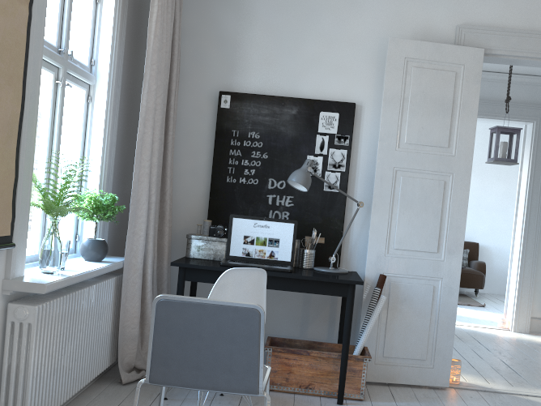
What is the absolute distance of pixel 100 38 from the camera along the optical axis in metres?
4.21

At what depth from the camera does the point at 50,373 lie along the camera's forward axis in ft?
10.7

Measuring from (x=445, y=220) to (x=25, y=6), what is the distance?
3.10 m

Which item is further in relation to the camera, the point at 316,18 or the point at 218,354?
the point at 316,18

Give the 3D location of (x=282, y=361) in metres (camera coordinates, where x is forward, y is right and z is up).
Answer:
(4.44, 0.07, -0.98)

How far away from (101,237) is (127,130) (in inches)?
32.4

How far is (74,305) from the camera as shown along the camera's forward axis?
351cm

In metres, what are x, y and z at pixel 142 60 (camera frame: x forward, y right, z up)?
(4.98, -0.88, 0.98)

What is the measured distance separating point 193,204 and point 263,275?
1.40 metres

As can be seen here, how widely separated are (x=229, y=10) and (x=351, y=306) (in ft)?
7.39

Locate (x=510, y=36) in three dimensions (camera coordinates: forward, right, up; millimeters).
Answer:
(4925, 1635, 1135)

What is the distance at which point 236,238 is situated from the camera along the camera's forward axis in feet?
15.3

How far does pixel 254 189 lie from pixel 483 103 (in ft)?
12.9

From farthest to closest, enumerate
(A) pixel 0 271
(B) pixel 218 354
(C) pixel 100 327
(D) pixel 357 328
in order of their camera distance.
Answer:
1. (D) pixel 357 328
2. (C) pixel 100 327
3. (A) pixel 0 271
4. (B) pixel 218 354

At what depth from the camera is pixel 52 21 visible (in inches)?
142

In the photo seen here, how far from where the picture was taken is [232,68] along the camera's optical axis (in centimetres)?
507

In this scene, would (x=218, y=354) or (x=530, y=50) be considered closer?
(x=218, y=354)

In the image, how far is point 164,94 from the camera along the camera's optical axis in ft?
14.9

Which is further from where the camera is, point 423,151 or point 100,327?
point 423,151

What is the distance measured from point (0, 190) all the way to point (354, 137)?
9.16 ft

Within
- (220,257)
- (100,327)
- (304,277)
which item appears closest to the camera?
(100,327)

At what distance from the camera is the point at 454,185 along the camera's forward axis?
4895 mm

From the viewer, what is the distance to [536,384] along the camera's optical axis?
5360mm
